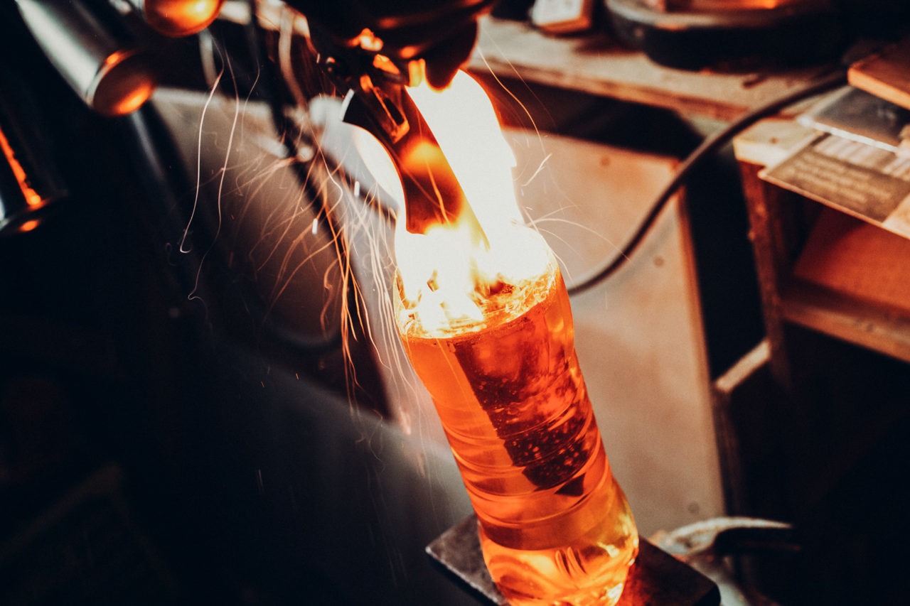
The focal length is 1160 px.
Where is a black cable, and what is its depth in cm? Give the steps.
Location: (694, 163)
Opposite edges: (568, 288), (841, 70)
Size in the image = sqrt((841 - 568)**2 + (288 - 70)**2) = 349 px
Real size ~ 32.0 cm
Depth = focal length * real size / size in the image = 1160 * 32.0 / 349 = 106.4 cm
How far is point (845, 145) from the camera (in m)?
0.933
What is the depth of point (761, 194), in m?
1.006
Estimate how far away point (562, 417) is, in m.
0.604
